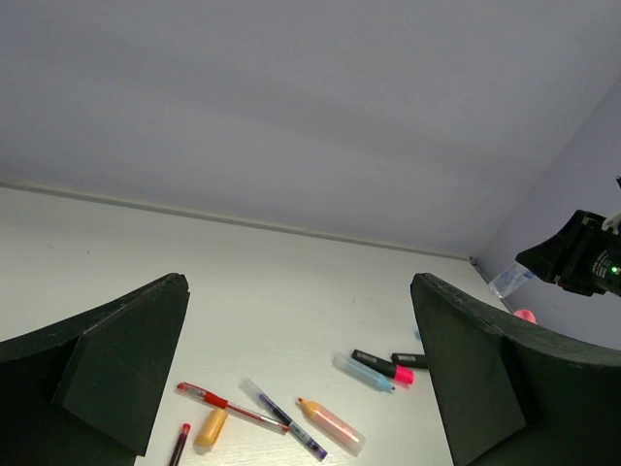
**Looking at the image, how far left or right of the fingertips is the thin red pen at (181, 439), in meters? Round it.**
About 0.14 m left, I think.

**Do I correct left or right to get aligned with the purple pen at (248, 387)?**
It's left for the purple pen at (248, 387).

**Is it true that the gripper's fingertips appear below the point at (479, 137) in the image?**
Yes.

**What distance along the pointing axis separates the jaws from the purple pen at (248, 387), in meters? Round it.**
About 0.08 m, forward only.

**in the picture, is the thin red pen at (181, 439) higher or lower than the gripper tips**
In the picture, the thin red pen at (181, 439) appears lower than the gripper tips.

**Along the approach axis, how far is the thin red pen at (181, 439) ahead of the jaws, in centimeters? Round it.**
Close to 1 cm.

